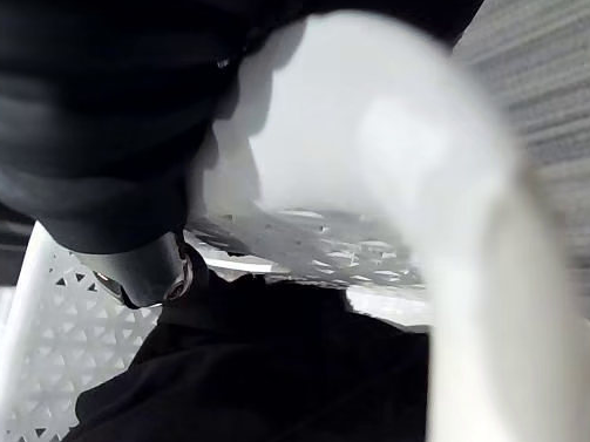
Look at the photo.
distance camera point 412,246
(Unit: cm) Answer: 6.2
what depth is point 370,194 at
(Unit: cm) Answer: 6.1
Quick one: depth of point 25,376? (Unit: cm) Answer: 16.4
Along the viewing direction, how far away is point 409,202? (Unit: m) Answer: 0.056
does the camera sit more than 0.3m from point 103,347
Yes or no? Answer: no
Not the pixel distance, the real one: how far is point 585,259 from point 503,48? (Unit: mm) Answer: 387
